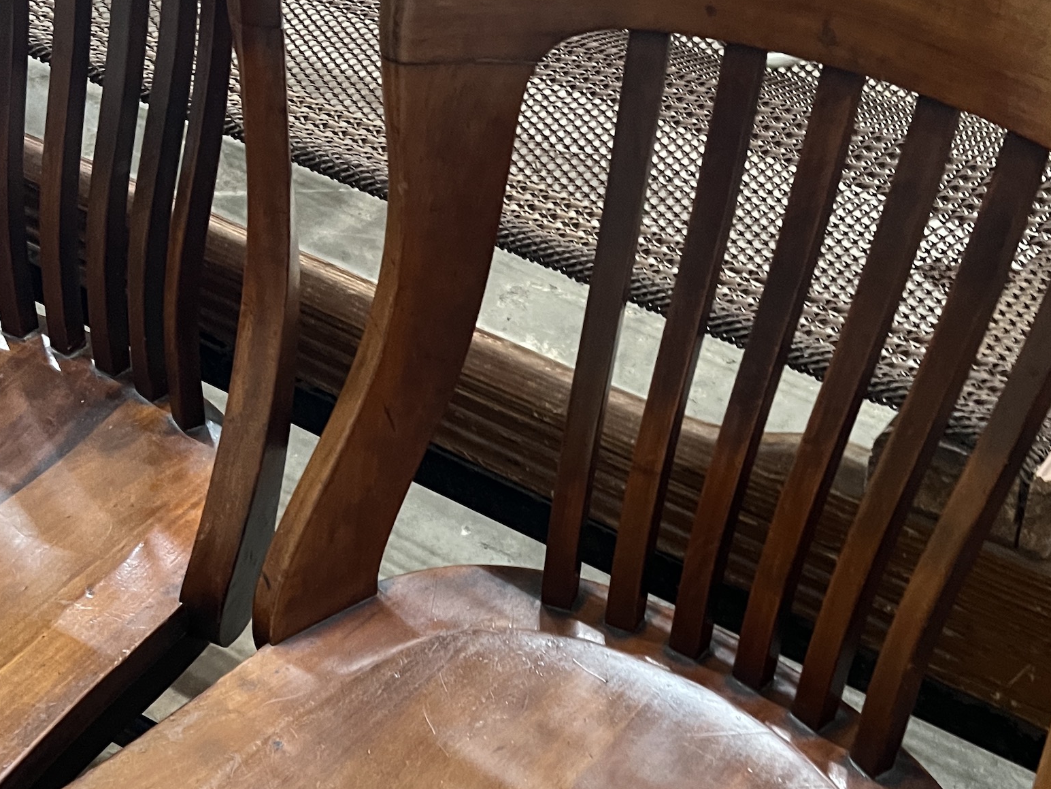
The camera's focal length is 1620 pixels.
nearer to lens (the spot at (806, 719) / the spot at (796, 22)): spot at (796, 22)
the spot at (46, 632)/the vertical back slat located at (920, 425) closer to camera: vertical back slat located at (920, 425)
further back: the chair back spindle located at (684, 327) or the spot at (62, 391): spot at (62, 391)
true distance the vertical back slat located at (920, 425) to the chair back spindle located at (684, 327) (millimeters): 126
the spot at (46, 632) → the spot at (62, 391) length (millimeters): 214
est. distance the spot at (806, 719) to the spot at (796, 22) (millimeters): 343
